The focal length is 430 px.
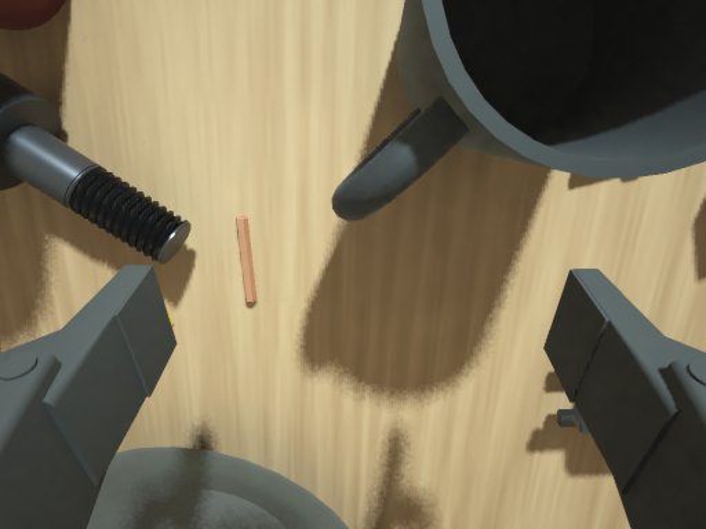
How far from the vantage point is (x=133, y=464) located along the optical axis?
7.85 inches

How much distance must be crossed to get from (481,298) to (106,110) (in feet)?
0.554

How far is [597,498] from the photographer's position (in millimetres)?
210

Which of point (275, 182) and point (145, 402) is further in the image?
point (145, 402)

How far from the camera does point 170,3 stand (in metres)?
0.156

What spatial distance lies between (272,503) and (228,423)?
45mm

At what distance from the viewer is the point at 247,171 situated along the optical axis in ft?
0.567

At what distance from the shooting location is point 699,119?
0.082 m

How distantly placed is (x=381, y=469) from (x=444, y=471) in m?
0.031

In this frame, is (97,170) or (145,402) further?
(145,402)

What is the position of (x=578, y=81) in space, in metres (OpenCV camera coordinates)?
(0.079, -0.064, 0.152)

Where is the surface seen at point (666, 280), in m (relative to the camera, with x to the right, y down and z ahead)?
(0.128, 0.006, 0.176)

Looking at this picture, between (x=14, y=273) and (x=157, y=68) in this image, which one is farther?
(x=14, y=273)

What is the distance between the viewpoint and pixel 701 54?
0.313ft

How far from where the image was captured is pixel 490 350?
190 mm

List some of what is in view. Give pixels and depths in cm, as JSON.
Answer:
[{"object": "mug", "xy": [542, 88], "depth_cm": 15.4}, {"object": "bolt", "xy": [79, 177], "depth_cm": 15.0}]

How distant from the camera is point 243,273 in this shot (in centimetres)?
18.1

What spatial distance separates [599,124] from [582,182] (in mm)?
54
